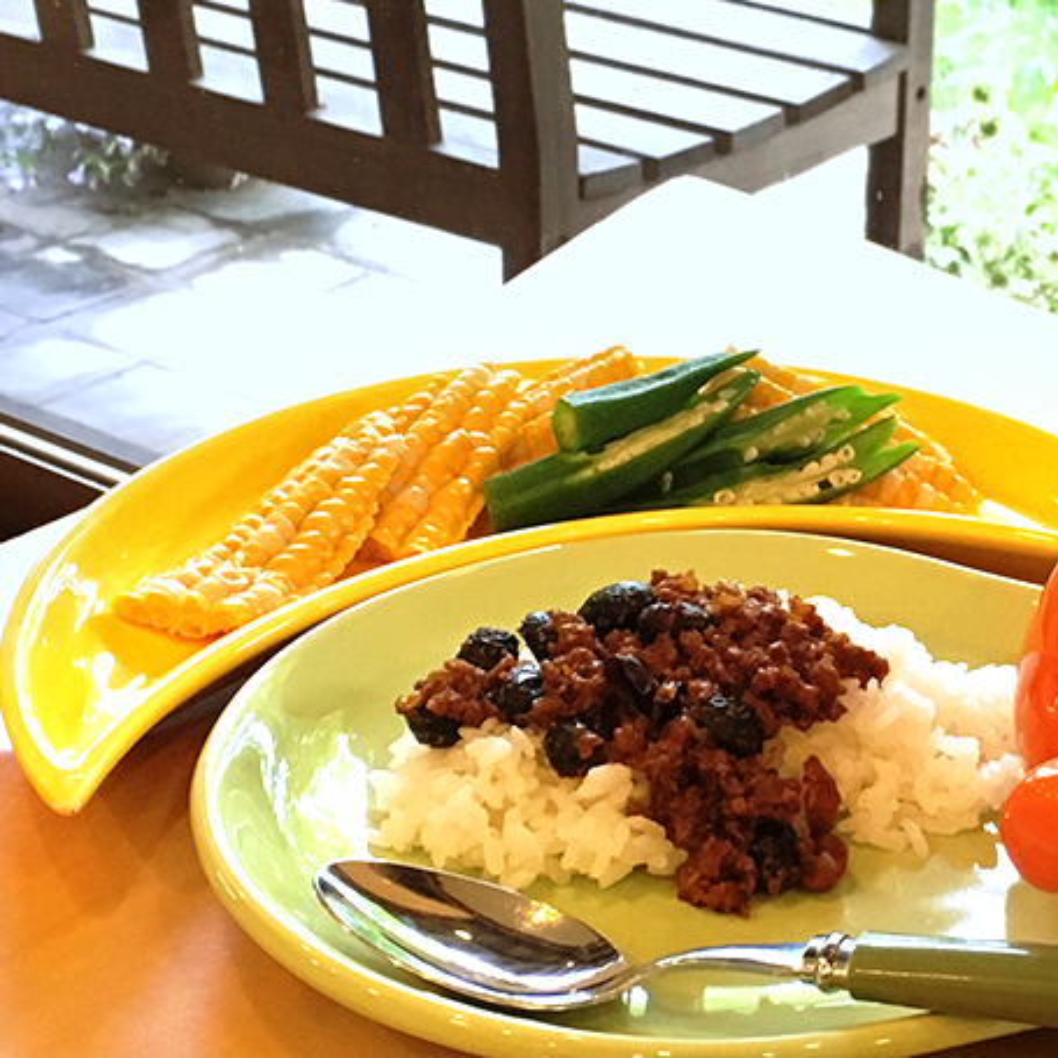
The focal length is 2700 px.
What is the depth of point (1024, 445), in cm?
61.9
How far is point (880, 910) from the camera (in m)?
0.474
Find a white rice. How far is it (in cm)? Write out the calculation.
Location: (594, 831)
Edges: (370, 835), (1012, 733)
Apparent span = √((1012 - 370)² + (835 - 733)²) = 650 px
Actual span ≈ 11.8 cm
Distance = focal length · actual span / apparent span = 2700 · 11.8 / 650 = 49.0 cm
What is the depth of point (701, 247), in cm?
77.1
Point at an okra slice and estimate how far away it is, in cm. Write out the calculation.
Location: (801, 475)
Edges: (626, 505), (917, 447)
Apparent span = √((917 - 626)² + (505 - 447)²) = 297 px
Actual span ≈ 6.6 cm
Distance = focal length · actual span / apparent span = 2700 · 6.6 / 297 = 60.0 cm
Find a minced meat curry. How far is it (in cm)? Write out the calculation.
Location: (677, 719)
Edges: (468, 640), (835, 784)
Apparent span = √((835 - 468)² + (784 - 640)²) = 394 px
Actual span ≈ 7.2 cm
Distance = focal length · actual span / apparent span = 2700 · 7.2 / 394 = 49.3 cm
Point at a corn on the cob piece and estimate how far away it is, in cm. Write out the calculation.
Location: (277, 540)
Edges: (161, 628), (401, 445)
Apparent span = √((401 - 161)² + (628 - 445)²) = 302 px
Actual span ≈ 6.4 cm
Distance = focal length · actual span / apparent span = 2700 · 6.4 / 302 = 57.2 cm
